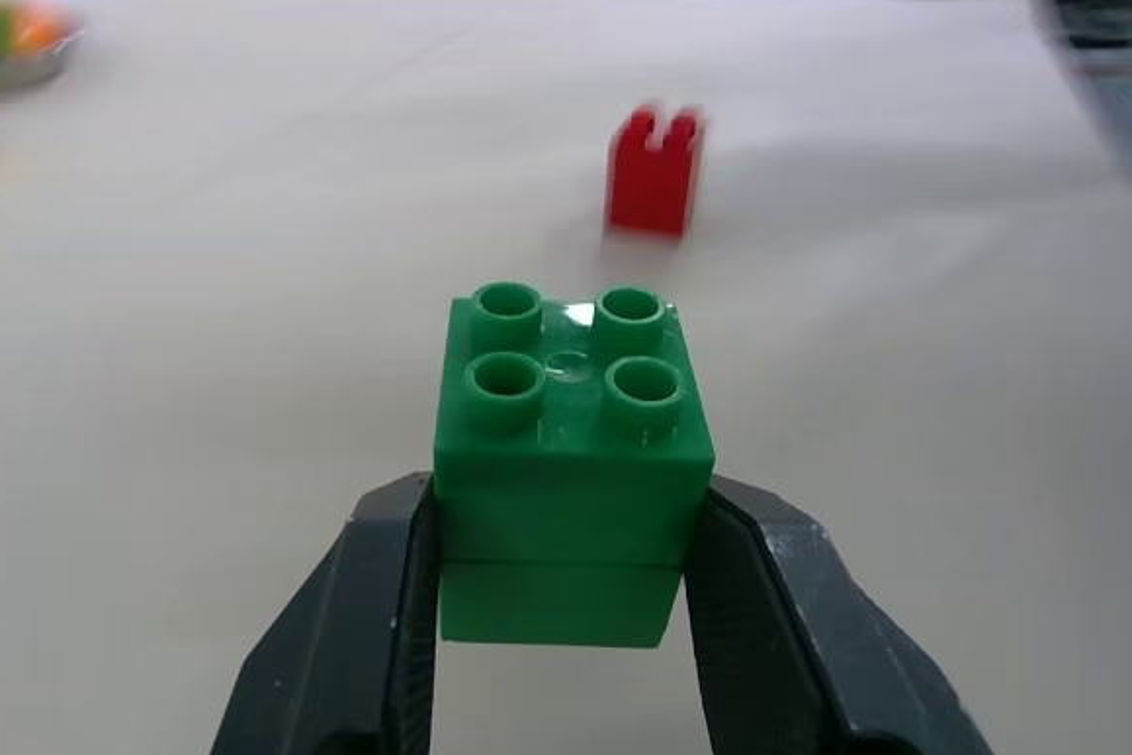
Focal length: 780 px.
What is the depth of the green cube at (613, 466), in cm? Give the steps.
Physical size ~ 3.1 cm
Endpoints: (434, 460), (713, 470)
Apparent size = sqrt((713 - 434)**2 + (470 - 460)**2) = 279 px
Distance from the camera = focal length * physical size / apparent size = 780 * 3.1 / 279 = 8.7 cm
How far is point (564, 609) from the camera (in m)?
0.101
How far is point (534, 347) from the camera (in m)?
0.098
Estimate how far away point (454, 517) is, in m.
0.092
